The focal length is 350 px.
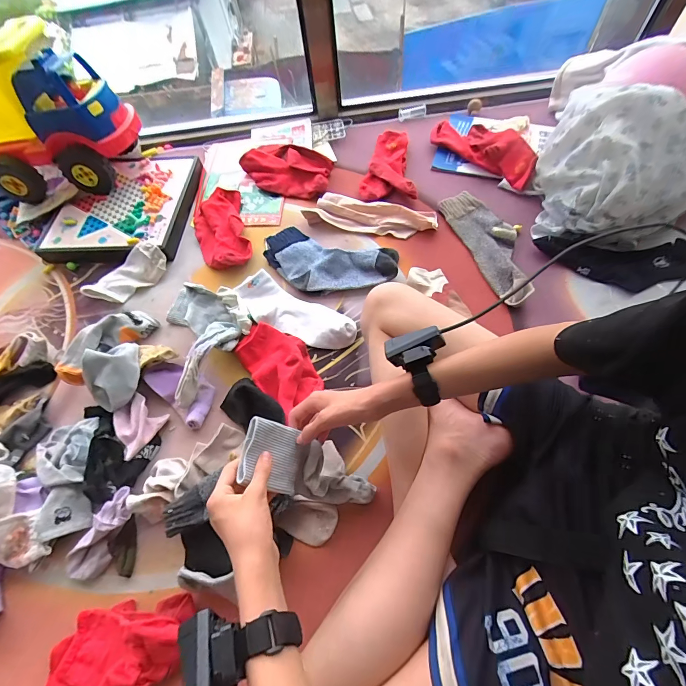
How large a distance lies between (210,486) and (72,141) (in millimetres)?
738

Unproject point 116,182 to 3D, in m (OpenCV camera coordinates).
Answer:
(-0.522, -0.369, 0.807)

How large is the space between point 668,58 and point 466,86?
39.5 cm

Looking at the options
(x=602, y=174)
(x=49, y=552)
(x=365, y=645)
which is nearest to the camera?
(x=365, y=645)

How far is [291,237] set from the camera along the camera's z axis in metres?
0.711

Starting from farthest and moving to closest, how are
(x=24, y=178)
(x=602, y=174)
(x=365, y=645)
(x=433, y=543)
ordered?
(x=24, y=178)
(x=602, y=174)
(x=433, y=543)
(x=365, y=645)

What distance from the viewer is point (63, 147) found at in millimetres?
710

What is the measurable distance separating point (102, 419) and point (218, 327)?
0.235m

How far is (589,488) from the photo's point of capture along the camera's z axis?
361 millimetres

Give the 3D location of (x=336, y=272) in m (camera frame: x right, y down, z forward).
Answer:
(-0.013, -0.135, 0.676)

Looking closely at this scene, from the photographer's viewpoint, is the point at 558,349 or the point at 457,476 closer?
the point at 558,349

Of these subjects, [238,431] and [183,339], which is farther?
[183,339]

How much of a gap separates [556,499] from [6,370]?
2.810 ft

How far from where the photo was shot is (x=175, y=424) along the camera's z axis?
583mm

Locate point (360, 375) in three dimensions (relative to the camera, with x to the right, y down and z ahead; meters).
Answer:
(0.030, 0.055, 0.597)

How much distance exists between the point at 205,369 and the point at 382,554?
1.382ft

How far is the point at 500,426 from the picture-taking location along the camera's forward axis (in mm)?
450

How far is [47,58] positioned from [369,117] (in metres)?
0.667

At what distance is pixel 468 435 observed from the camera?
0.458 meters

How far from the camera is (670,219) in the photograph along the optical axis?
604 mm

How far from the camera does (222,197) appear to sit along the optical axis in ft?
2.562

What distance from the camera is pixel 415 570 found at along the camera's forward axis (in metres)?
0.387

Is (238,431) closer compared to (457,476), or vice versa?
(457,476)
